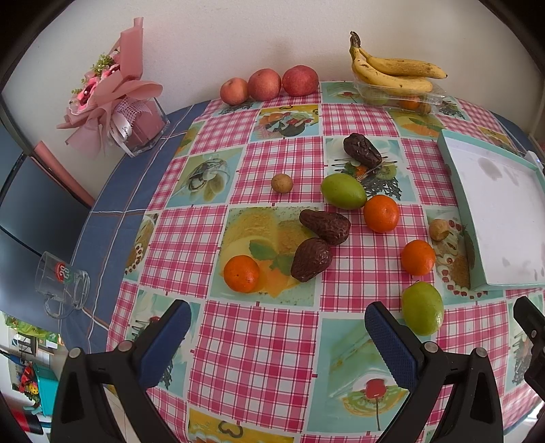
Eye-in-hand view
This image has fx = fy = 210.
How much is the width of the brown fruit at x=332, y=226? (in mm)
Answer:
Close to 26 millimeters.
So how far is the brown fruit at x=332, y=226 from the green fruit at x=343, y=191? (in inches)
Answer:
~1.7 inches
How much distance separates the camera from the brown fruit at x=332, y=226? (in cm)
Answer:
The depth is 18.9 centimeters.
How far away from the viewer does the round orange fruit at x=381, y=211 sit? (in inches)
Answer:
Approximately 7.2 inches.
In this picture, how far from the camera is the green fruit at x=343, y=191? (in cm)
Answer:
About 20.2 centimeters from the camera.
